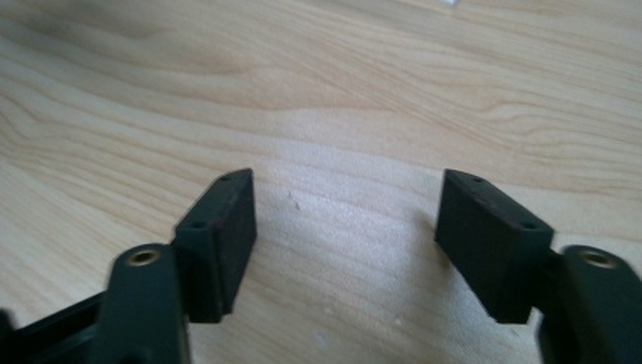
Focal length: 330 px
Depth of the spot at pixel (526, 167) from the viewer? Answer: 12.0 centimetres
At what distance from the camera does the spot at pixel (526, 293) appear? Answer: 6.8 centimetres
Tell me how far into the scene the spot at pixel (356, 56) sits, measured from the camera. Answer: 14.4 centimetres
